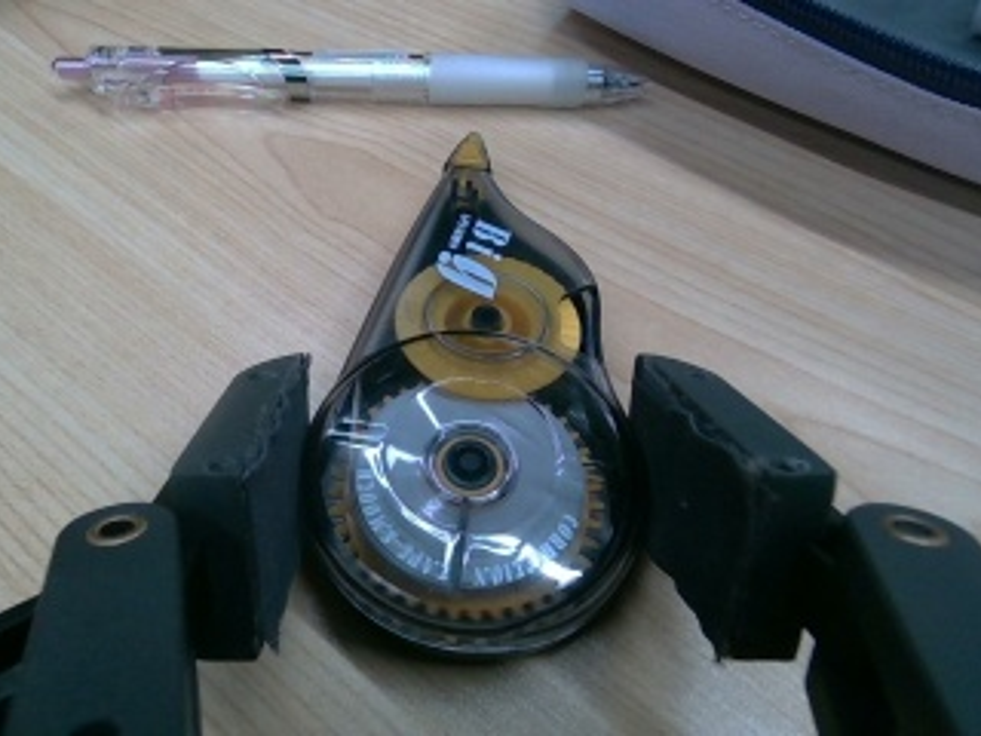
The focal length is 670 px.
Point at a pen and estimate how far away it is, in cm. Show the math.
Pixel: (354, 75)
Edges: (62, 78), (639, 78)
Apparent size = 639 - 62 = 577 px
Actual size: about 14.5 cm
Distance from the camera = focal length * actual size / apparent size = 670 * 14.5 / 577 = 16.8 cm
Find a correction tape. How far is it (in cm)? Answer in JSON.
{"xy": [473, 461], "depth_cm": 8.1}
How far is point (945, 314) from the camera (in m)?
0.129
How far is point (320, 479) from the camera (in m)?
0.081
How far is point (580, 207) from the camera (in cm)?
14.6
